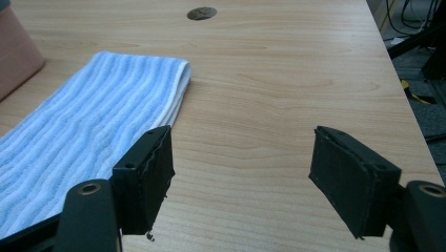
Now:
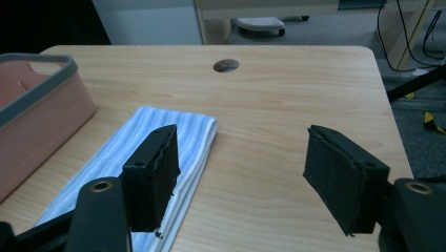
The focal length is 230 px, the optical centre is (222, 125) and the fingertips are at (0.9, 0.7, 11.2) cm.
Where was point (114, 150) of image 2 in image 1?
[63, 102]
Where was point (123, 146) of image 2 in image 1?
[75, 97]
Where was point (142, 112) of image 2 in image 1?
[99, 59]
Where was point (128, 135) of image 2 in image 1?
[82, 85]
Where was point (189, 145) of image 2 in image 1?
[157, 93]
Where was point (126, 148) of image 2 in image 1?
[79, 99]
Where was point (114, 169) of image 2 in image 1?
[62, 122]
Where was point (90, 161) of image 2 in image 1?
[31, 114]
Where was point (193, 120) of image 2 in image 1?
[161, 64]
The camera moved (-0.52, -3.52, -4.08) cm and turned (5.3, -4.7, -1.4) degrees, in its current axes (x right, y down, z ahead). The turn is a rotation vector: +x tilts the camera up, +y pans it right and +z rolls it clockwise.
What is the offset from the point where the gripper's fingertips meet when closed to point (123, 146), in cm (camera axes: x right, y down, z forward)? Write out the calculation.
In image 1: (75, 97)
Lens distortion: small
Corrected for the turn = (75, 97) rotated by (-5.3, 4.7, 1.4) degrees = (102, 116)
Disparity in y = 116 − 146 = -30 px
Pixels from centre = 116 − 125 = -9 px
Depth = (focal length × move down − pixels from centre × move ahead) / disparity = (230 × (-3.52) − (-9) × (-4.08)) / (-30) = (-809.6 − 36.72) / (-30) = -846.32 / (-30) = 28.2 cm
Right of the camera = (x − centre x) × depth / focal length = (123 − 222) × 28.2 / 230 = -12.1 cm
Down from the camera = (y − centre y) × depth / focal length = (146 − 125) × 28.2 / 230 = 2.6 cm
Offset = (right, down, depth) − fingertips = (-12.1, 2.6, 28.2) − (0.9, 0.7, 11.2) = (-13.0, 1.9, 17.0) cm
If I closed now, would that point be between the fingertips? no
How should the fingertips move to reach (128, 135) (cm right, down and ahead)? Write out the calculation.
In image 1: (82, 85)
Lens distortion: small
Corrected for the turn = (82, 85) rotated by (-5.3, 4.7, 1.4) degrees = (109, 105)
Disparity in y = 105 − 135 = -30 px
Pixels from centre = 105 − 125 = -20 px
Depth = (focal length × move down − pixels from centre × move ahead) / disparity = (230 × (-3.52) − (-20) × (-4.08)) / (-30) = (-809.6 − 81.6) / (-30) = -891.2 / (-30) = 29.7 cm
Right of the camera = (x − centre x) × depth / focal length = (128 − 222) × 29.7 / 230 = -12.1 cm
Down from the camera = (y − centre y) × depth / focal length = (135 − 125) × 29.7 / 230 = 1.3 cm
Offset = (right, down, depth) − fingertips = (-12.1, 1.3, 29.7) − (0.9, 0.7, 11.2) = (-13.0, 0.6, 18.5) cm
If I closed now, would that point be between the fingertips? no
